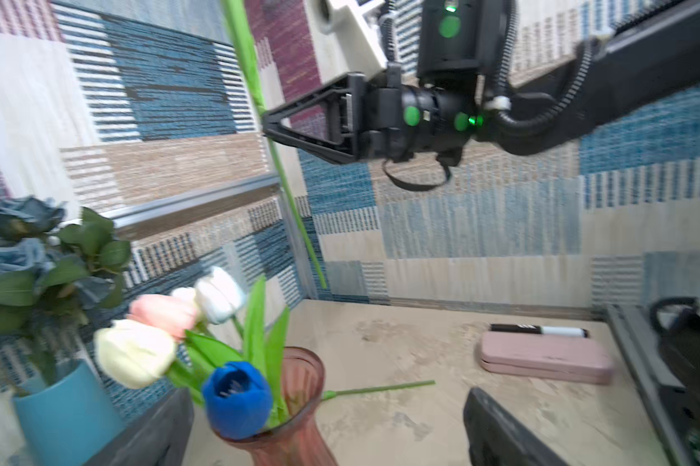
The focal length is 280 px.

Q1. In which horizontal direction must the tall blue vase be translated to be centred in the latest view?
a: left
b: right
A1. b

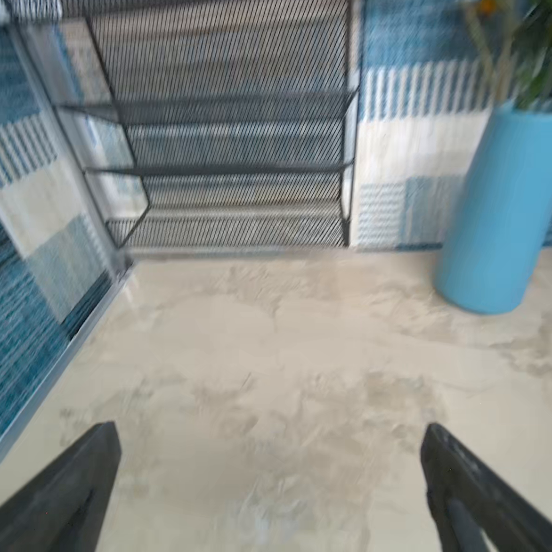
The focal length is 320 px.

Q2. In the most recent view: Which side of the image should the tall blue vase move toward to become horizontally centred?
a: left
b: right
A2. a

